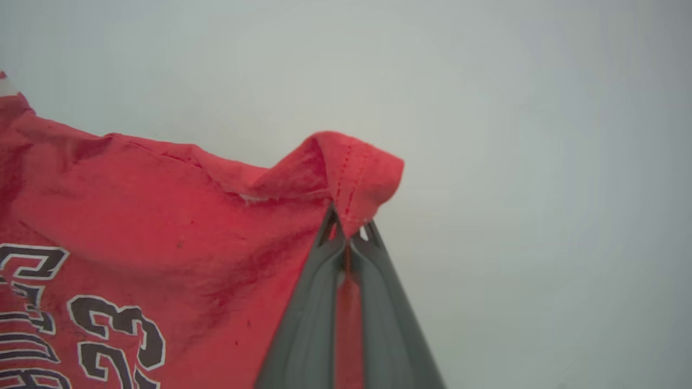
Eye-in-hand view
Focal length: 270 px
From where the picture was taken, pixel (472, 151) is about 29.8 centimeters away.
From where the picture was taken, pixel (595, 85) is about 24.1 centimeters away.
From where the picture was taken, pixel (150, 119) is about 44.8 centimeters away.
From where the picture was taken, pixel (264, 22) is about 32.7 centimeters away.
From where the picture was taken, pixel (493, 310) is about 35.8 centimeters away.
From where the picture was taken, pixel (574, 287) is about 31.2 centimeters away.
